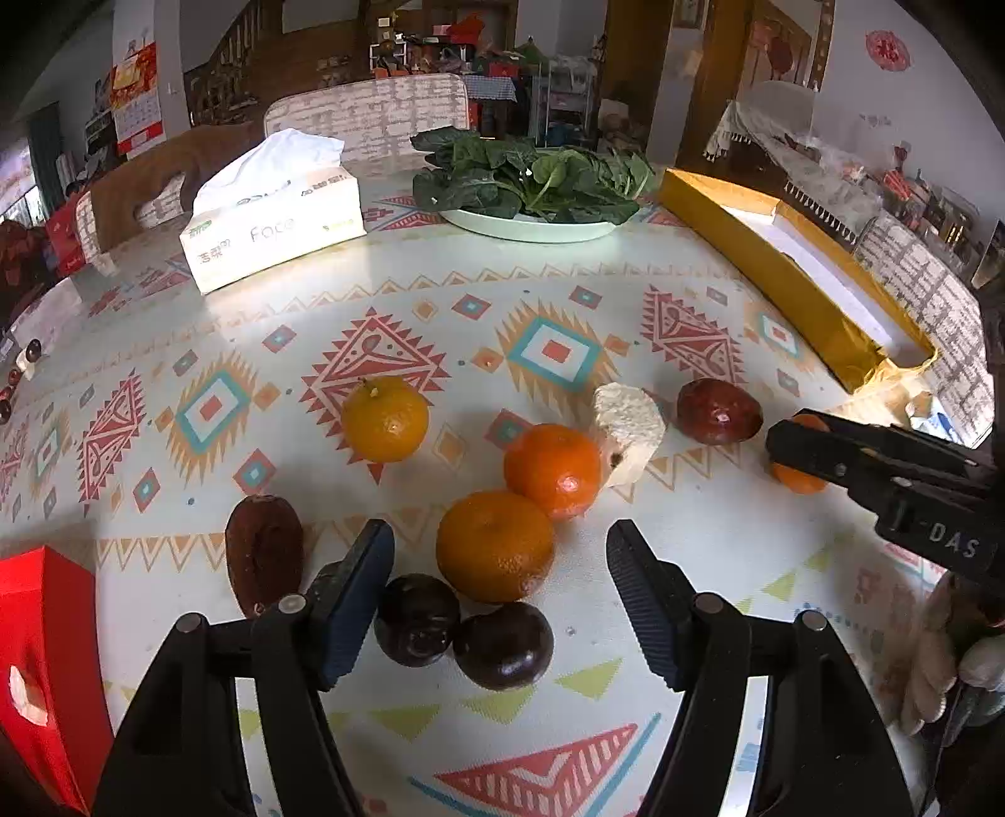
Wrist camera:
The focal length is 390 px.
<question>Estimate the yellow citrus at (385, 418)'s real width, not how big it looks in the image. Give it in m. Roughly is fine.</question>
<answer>0.03</answer>
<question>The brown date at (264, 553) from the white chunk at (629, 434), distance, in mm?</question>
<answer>132</answer>
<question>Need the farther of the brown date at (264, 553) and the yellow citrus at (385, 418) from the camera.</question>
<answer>yellow citrus</answer>
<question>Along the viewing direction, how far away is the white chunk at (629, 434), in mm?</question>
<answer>136</answer>
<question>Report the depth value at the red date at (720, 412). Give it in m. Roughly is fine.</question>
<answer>0.14</answer>
